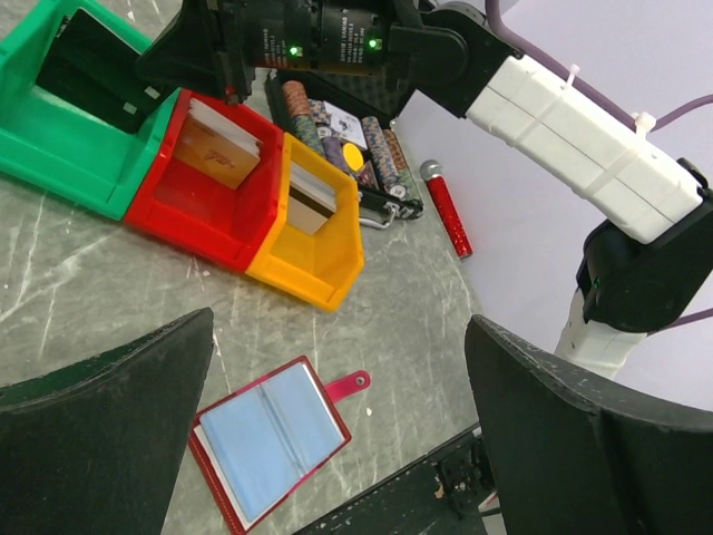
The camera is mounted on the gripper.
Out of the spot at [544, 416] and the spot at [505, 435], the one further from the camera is the spot at [505, 435].
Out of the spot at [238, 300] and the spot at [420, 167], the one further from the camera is the spot at [420, 167].
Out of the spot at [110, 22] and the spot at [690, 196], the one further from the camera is the spot at [110, 22].
